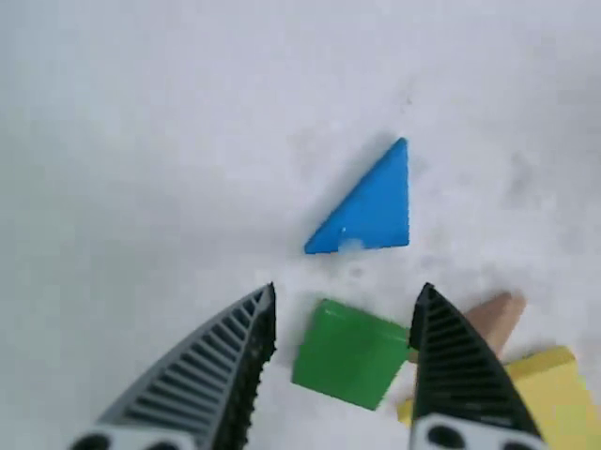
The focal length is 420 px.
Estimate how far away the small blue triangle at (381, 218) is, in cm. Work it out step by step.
Physical size ≈ 2.5 cm
Edge pixels: (350, 191), (409, 243)
Apparent size = √((409 − 350)² + (243 − 191)²) = 79 px
Depth = focal length × physical size / apparent size = 420 × 2.5 / 79 = 13.3 cm
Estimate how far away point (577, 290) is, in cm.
14.7
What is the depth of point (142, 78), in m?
0.121
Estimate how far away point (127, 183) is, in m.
0.134
